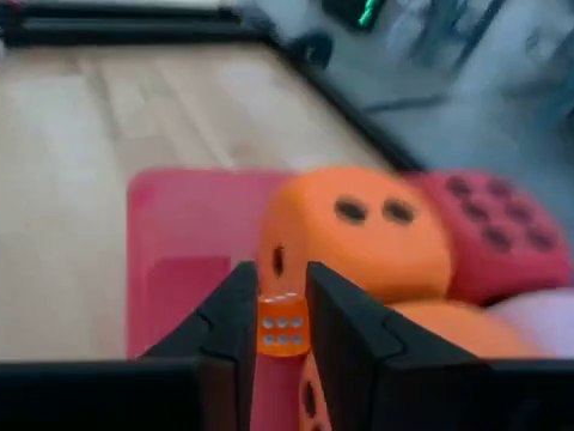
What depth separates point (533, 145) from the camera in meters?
2.547

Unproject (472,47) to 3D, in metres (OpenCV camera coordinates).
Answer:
(1.482, -1.351, 3.262)

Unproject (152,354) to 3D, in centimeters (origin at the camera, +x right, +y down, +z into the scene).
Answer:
(-2.1, 2.2, 5.8)

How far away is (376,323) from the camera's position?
0.072m

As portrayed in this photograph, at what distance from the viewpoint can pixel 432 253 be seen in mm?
198

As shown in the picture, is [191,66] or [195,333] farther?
[191,66]

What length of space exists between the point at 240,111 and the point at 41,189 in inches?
8.22

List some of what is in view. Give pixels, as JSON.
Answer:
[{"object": "small orange die", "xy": [282, 326]}]

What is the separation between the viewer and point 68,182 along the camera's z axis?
0.875 feet

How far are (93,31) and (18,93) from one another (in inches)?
5.14

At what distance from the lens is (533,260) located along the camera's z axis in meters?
0.211

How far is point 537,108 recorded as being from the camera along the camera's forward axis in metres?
2.913

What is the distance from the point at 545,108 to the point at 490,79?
41.7 centimetres

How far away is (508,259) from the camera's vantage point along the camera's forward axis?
208mm

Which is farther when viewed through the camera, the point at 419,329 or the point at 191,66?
the point at 191,66

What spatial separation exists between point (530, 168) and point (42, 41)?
2526 mm

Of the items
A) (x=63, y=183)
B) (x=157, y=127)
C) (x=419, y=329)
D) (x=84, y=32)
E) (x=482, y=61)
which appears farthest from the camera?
(x=482, y=61)

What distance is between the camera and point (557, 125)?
277.5cm
